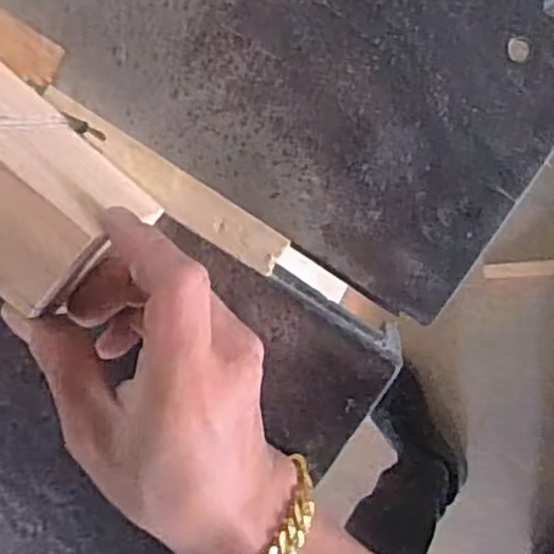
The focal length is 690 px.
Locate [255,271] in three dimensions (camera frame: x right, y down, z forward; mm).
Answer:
(-8, -3, 314)

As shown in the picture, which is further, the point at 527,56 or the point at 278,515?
the point at 278,515

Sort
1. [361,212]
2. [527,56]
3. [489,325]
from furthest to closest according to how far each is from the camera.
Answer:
[489,325] → [361,212] → [527,56]

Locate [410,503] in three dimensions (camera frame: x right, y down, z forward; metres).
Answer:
(0.194, 0.318, 0.997)

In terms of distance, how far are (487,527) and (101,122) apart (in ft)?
3.390

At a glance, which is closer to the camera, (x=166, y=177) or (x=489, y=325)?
(x=166, y=177)

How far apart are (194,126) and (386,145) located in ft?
0.270

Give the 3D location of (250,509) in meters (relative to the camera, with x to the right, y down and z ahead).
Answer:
(-0.008, 0.092, 0.293)

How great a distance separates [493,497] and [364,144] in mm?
982

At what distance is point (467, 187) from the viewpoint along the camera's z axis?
282 mm

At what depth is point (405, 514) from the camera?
99.6 cm

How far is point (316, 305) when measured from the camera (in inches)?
12.39

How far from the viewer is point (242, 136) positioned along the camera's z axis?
297 mm

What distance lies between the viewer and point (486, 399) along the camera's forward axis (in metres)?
1.110

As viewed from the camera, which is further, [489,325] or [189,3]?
[489,325]

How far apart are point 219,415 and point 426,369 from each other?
889mm

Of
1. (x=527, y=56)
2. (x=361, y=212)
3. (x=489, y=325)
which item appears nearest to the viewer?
(x=527, y=56)

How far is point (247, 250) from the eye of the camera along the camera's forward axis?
1.018ft

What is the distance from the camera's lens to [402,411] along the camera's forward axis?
1.055m

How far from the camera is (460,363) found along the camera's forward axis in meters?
1.092

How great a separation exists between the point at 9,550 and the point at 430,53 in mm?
304

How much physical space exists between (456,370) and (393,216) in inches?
33.56

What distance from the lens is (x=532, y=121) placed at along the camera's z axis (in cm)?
27.1
